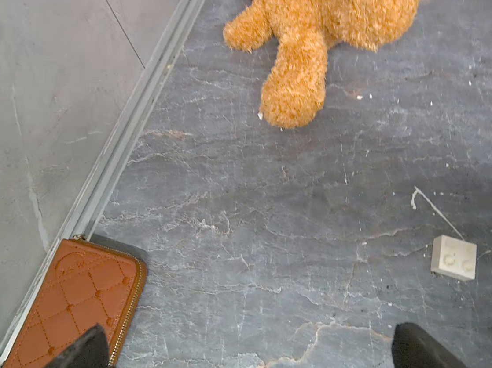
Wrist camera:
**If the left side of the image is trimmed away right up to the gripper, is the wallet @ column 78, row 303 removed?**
yes

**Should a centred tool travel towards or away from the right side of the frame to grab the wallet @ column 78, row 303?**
away from

